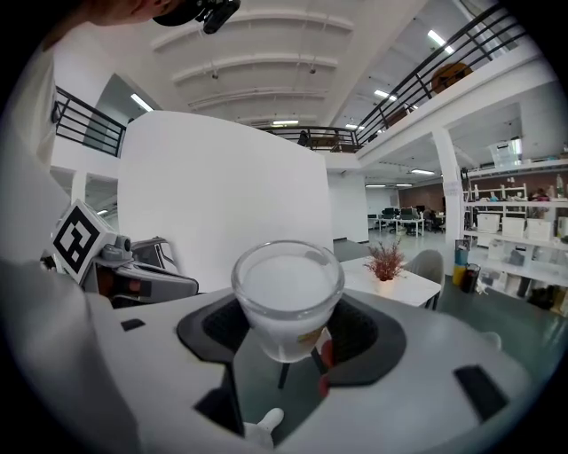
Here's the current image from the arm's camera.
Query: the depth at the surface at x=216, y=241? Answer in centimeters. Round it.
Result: approximately 180 centimeters
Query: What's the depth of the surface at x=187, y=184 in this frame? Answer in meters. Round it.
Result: approximately 1.72 meters
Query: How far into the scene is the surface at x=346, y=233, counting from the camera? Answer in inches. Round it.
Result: approximately 189 inches
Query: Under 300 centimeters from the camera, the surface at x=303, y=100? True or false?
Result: false
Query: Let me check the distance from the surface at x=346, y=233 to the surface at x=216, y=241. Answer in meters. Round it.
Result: approximately 4.47 meters
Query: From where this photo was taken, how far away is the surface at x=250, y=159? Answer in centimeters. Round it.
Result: approximately 181 centimeters
